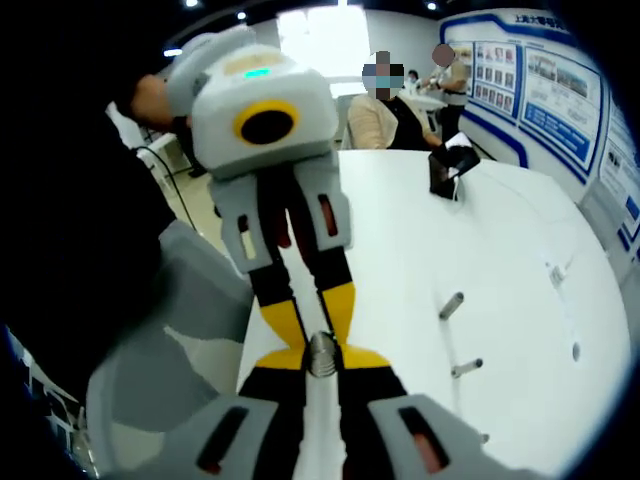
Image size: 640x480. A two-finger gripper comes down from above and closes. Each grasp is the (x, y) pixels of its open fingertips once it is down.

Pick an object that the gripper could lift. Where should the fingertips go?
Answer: [[440, 298], [459, 317]]

